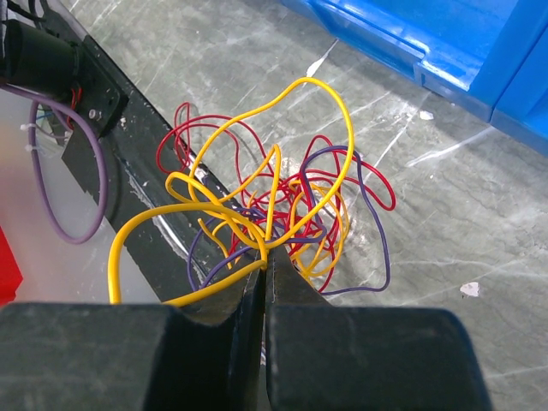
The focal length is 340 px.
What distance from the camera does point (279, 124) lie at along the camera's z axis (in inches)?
10.12

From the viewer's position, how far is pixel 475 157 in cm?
19.3

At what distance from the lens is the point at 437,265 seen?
0.658ft

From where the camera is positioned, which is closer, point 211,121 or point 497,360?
point 497,360

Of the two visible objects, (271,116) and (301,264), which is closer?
(301,264)

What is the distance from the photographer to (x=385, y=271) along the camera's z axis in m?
0.215

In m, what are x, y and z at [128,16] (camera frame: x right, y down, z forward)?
(-0.159, -0.196, 0.349)

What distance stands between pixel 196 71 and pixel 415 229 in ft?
0.747

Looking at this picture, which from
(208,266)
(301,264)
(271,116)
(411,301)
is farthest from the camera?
(208,266)

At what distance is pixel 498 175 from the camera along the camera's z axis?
0.615 ft

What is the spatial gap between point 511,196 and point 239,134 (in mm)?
192

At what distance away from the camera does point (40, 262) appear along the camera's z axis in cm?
40.4

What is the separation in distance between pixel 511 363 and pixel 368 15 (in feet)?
0.659

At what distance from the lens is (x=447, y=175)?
20.0 centimetres

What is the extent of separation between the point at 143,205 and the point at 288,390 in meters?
0.318

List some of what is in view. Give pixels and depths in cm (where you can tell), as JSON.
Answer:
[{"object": "cables", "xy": [282, 201]}, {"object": "black bar", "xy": [129, 163], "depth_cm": 33.4}]

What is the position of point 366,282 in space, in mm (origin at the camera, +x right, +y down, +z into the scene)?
(56, 52, 220)

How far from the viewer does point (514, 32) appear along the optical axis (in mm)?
117
